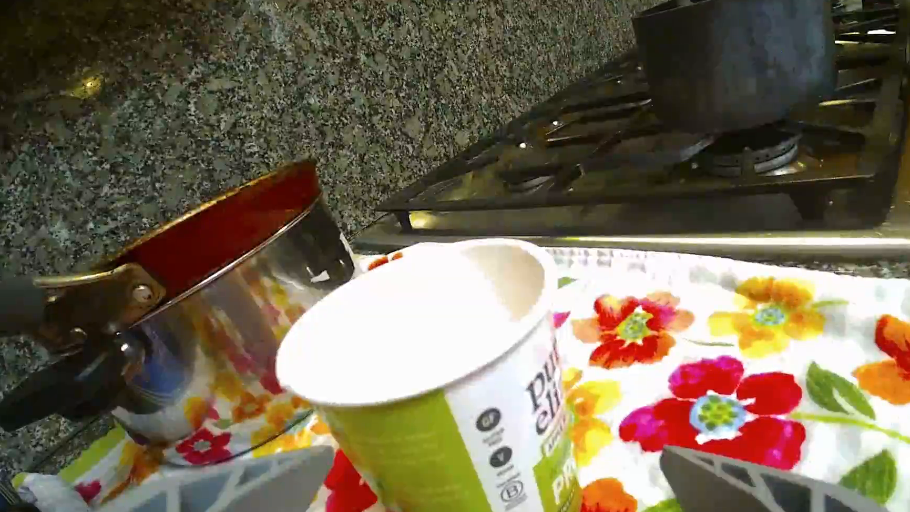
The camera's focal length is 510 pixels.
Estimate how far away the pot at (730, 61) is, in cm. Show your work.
Physical span ≈ 13.5 cm
Opposite edges: (647, 79), (833, 31)
Span in the image = √((833 - 647)² + (79 - 31)²) = 192 px
Distance = focal length · physical span / span in the image = 510 · 13.5 / 192 = 35.9 cm
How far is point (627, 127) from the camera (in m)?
0.49
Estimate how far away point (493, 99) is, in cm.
76.5
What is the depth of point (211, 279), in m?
0.24
